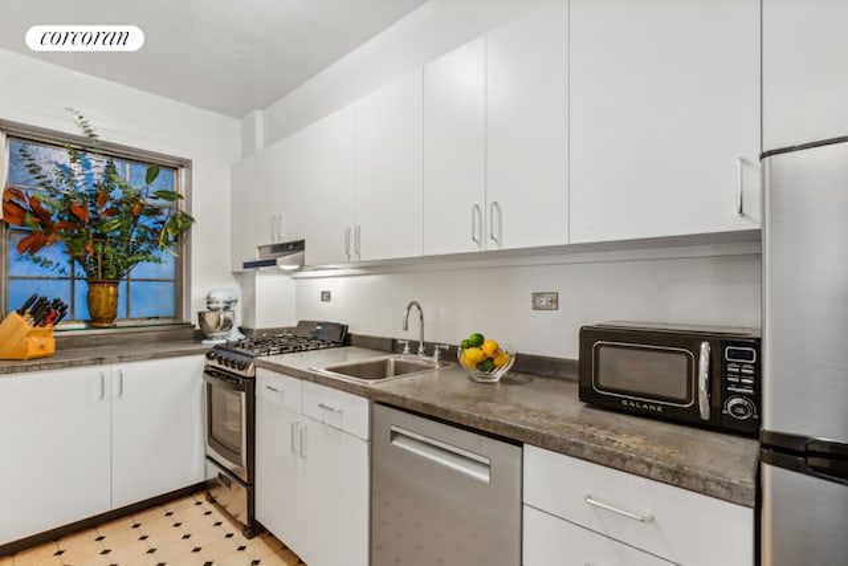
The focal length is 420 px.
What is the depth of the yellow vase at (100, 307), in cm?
266.0
